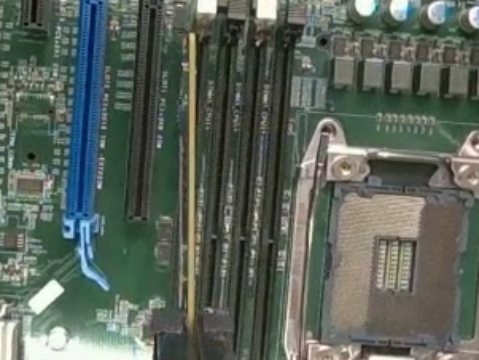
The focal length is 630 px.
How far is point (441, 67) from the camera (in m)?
0.225
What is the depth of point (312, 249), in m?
0.229
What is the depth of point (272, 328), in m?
0.229
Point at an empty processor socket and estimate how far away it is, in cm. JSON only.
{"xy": [395, 260], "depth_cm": 22.9}
